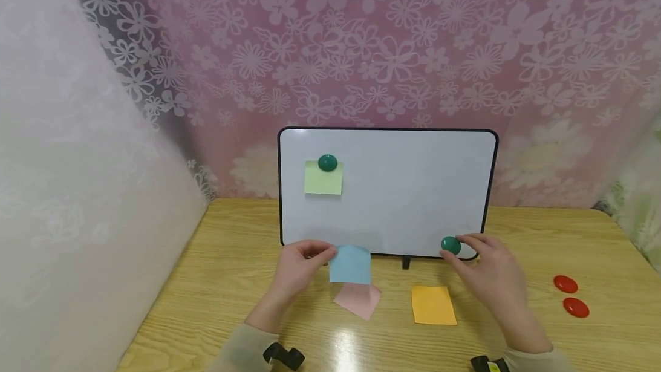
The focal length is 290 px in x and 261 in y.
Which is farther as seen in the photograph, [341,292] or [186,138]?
[186,138]

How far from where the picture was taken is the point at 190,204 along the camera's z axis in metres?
0.670

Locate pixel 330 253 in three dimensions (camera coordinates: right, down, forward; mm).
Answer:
(-1, 131, 515)

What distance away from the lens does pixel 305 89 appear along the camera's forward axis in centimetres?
55.1

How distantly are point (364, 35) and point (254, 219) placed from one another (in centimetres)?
54.2

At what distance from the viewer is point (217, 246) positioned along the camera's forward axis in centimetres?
69.7

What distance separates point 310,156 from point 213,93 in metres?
0.231

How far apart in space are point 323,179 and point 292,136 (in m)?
0.114

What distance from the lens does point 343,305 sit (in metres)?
0.567

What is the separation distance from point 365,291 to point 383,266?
7.3 centimetres

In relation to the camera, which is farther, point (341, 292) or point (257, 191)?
point (257, 191)

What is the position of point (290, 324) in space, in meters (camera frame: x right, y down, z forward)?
(-0.077, 0.292, 0.557)

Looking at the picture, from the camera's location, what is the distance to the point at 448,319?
539mm

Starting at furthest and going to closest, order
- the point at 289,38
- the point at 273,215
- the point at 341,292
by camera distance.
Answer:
the point at 273,215 > the point at 341,292 > the point at 289,38

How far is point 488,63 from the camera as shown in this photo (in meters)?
0.496

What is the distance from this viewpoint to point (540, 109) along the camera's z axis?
0.544 m

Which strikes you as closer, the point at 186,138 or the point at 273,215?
the point at 186,138

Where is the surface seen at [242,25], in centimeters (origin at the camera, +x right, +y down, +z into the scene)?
(-14.0, -28.4, 45.4)

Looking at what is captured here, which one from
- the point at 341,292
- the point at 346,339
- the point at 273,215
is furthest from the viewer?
the point at 273,215

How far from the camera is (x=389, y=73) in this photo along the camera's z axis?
515 millimetres

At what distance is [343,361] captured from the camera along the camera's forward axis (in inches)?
19.54

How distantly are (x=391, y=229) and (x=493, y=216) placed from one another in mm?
294

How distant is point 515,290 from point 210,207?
70.6 cm
